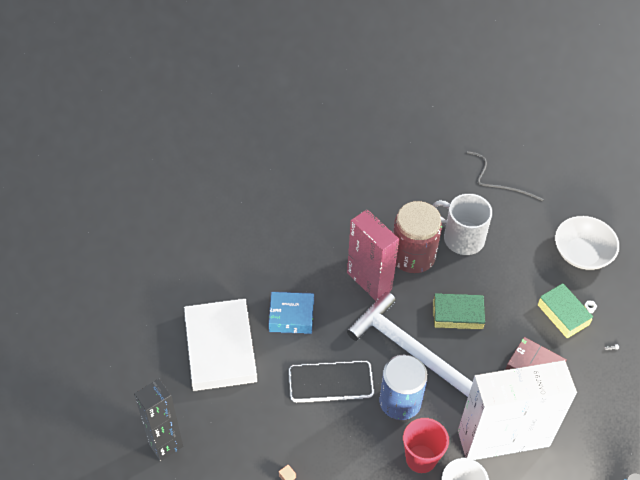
depth to point <583, 325> (meters): 1.87
distance between the sponge at <565, 310> and the mug at <467, 215> (meters): 0.27
direct distance the box at <372, 254>–point <289, 223> (meters): 0.26
point <583, 325>–point <80, 67> distance (meters): 1.22
point <279, 417> depth from viewpoint (meters): 1.77
range to the mug at <467, 215> (meters): 2.00
greater camera distance (the box at <372, 254>, point <80, 67>): point <80, 67>
